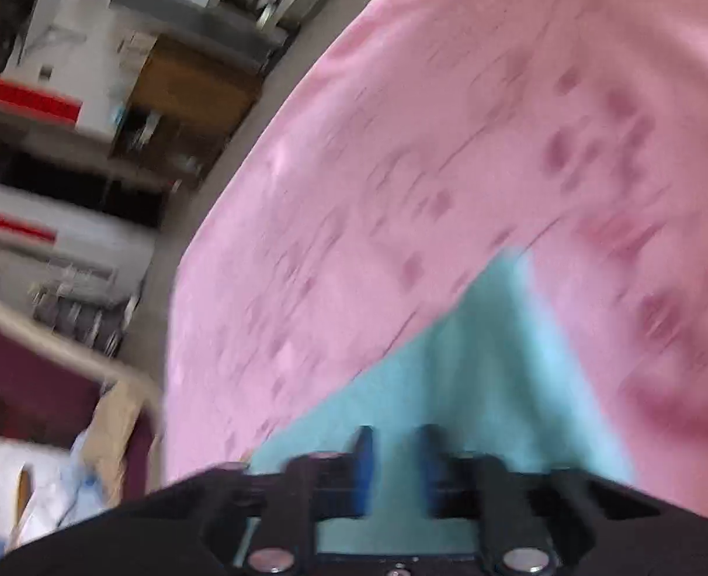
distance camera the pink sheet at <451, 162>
Around 17.7 centimeters.
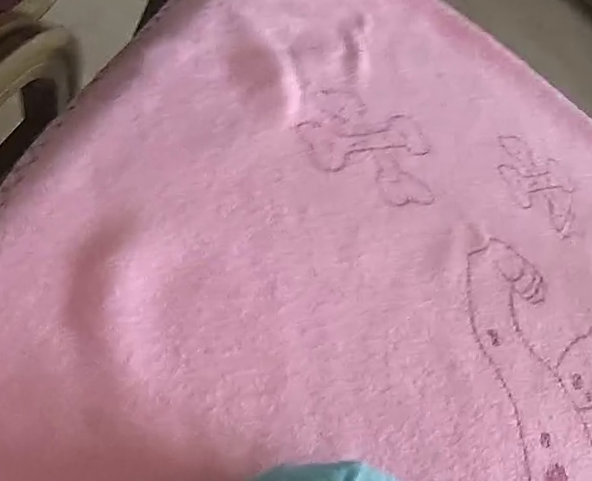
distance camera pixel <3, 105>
Around 20.1 centimeters.
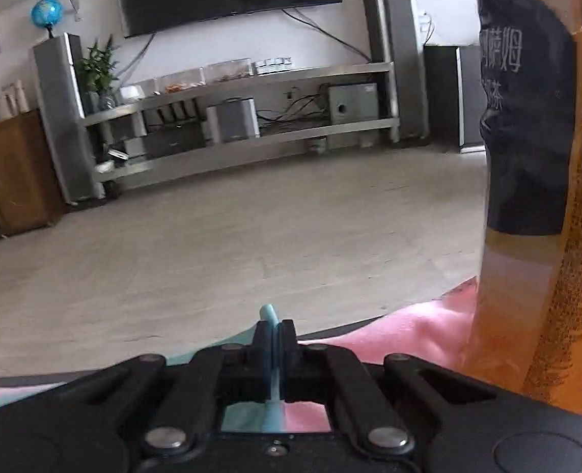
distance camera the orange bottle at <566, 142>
Around 9.7 centimeters.
